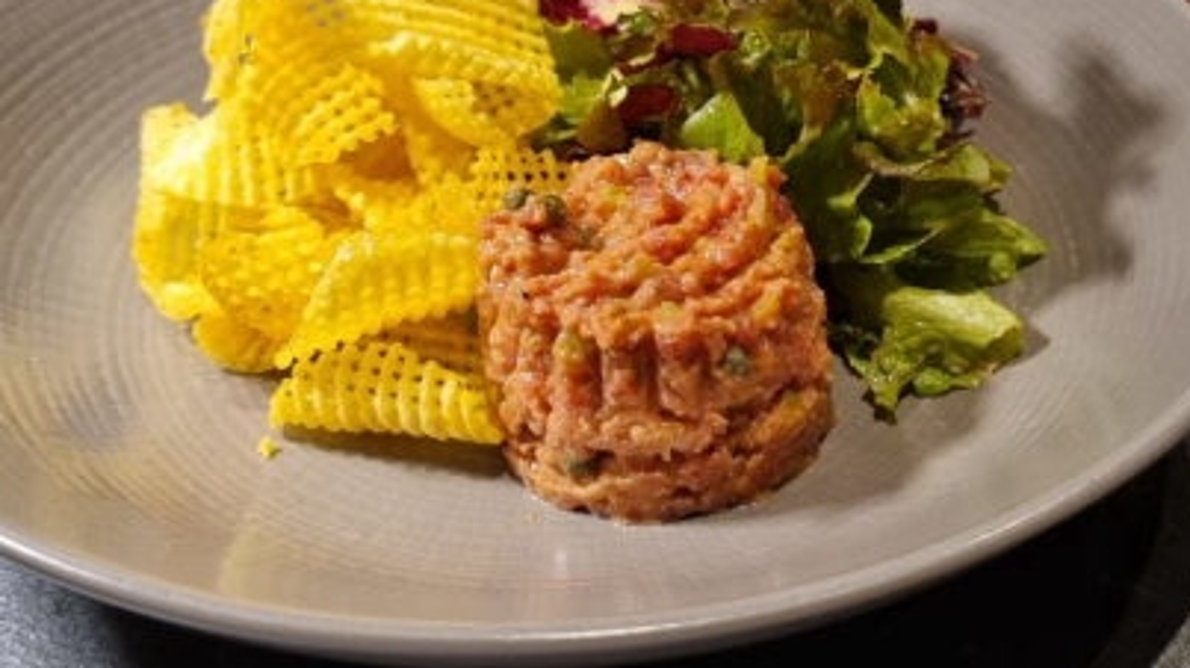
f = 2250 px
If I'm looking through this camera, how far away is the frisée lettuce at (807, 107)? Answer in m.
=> 0.455
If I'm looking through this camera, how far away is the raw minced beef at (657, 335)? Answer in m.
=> 0.401
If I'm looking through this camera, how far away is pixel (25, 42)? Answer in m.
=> 0.503
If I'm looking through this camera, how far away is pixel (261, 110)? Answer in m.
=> 0.445
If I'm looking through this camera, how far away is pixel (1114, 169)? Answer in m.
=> 0.485
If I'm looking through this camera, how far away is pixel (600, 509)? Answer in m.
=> 0.418
